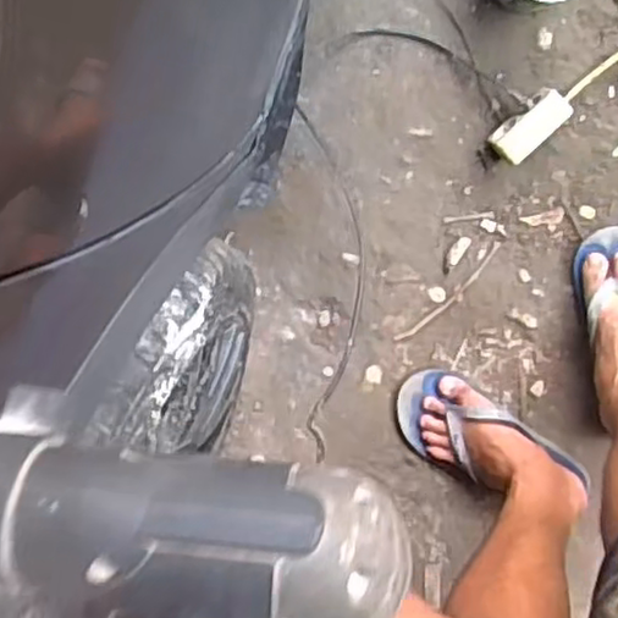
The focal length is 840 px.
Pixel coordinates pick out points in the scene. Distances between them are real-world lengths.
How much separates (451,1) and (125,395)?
0.67 metres

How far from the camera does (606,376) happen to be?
1051 millimetres

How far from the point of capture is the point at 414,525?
1214 millimetres

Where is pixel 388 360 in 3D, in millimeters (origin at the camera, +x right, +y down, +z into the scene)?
(112, 72, 1178)

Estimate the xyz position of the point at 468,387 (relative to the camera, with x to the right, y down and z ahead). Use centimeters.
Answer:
(21.8, 10.7, 114.9)

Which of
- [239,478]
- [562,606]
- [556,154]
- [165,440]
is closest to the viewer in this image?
[239,478]

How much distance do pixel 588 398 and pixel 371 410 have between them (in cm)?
29.4

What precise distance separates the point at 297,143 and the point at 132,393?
0.52 metres

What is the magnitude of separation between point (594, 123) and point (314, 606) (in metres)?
0.96

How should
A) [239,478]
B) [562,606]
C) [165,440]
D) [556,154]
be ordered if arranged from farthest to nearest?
[556,154], [562,606], [165,440], [239,478]

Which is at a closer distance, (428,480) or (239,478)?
(239,478)

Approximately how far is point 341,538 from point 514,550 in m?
0.71

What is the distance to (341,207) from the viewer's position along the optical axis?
3.667ft

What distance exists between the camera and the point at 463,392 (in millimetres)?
1149

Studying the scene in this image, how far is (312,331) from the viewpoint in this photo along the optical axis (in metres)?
1.17

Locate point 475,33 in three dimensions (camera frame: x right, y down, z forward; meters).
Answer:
(0.212, -0.351, 1.042)

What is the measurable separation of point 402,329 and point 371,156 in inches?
9.61

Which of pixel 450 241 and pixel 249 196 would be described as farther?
pixel 450 241

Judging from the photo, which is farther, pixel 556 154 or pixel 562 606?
pixel 556 154

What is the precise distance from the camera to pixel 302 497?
0.924 feet

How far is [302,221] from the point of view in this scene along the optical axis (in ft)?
3.72

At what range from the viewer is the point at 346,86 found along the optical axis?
1072 millimetres

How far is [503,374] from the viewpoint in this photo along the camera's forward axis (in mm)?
1163
